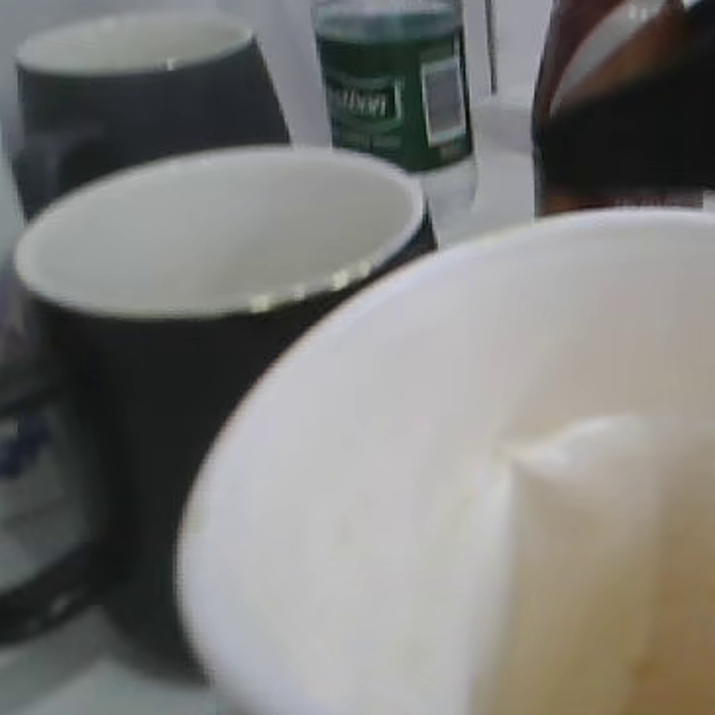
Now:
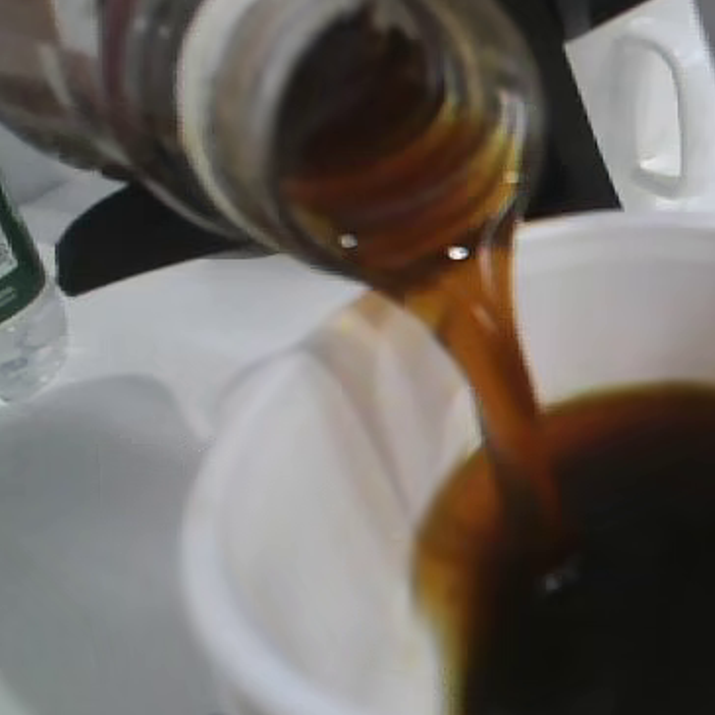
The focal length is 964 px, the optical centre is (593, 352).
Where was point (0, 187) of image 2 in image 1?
[466, 74]
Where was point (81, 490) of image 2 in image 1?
hidden
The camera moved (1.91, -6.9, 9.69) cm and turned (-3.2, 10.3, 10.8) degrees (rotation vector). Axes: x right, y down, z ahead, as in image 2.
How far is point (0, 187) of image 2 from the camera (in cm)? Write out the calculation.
Match in image 1: (466, 74)
Lens distortion: too large to triangulate
Estimated depth ≈ 25.8 cm
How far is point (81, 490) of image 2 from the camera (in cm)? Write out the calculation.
Match in image 1: hidden, so can't triangulate
Estimated depth ≈ 24.6 cm
